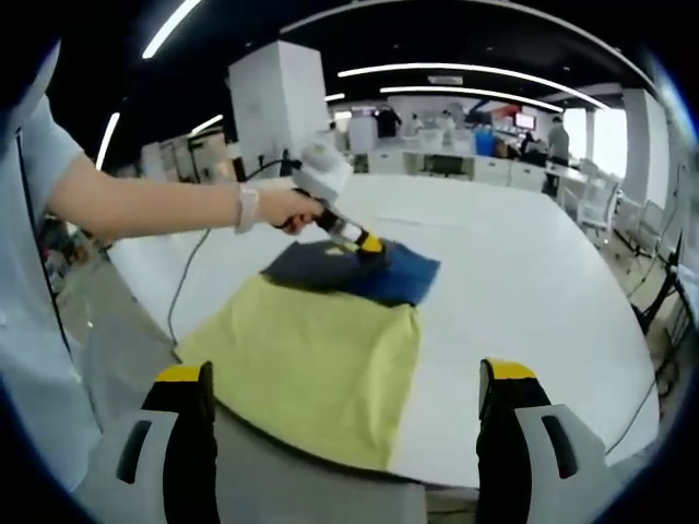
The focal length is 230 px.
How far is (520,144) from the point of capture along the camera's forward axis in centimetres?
329.6

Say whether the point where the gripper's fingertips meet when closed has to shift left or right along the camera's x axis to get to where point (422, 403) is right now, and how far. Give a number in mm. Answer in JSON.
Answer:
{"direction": "right", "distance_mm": 75}

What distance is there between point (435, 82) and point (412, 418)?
6619 mm

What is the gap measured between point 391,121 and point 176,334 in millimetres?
4612

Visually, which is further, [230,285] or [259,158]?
[259,158]

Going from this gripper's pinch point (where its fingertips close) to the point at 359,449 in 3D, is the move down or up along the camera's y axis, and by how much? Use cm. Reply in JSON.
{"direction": "down", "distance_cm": 13.3}

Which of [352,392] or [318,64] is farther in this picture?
[318,64]

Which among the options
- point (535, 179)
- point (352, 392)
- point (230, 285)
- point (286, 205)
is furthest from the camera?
point (535, 179)

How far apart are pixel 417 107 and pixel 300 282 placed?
632.6 centimetres

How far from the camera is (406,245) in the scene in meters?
0.519

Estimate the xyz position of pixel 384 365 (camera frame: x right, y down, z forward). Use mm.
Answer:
(49, 126, 264)

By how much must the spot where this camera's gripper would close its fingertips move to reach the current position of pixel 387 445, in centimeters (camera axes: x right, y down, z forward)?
(3.0, 12.7, 4.8)

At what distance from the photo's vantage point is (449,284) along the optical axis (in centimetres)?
38.5

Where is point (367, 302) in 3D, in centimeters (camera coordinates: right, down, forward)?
(3.6, 6.5, 37.3)

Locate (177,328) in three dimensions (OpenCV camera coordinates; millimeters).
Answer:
(-327, 127, 353)

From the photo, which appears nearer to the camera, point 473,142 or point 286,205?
point 286,205

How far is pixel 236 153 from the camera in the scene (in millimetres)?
3200

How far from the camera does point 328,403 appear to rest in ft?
0.761

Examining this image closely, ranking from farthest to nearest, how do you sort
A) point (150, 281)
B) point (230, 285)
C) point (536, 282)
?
1. point (150, 281)
2. point (230, 285)
3. point (536, 282)

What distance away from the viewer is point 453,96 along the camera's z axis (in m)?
4.282

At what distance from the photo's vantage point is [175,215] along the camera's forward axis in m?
0.213

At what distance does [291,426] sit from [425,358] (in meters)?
0.185

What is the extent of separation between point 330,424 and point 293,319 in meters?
0.185

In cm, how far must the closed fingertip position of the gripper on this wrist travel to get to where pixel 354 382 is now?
15.2

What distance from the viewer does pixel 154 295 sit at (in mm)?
457

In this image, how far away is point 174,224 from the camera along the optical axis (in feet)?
0.717

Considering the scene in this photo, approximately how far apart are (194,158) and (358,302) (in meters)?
6.660
